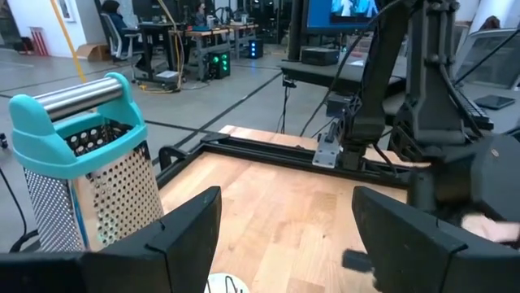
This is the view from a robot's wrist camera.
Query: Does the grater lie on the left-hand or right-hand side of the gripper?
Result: left
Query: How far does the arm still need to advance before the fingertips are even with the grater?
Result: 4.9 inches
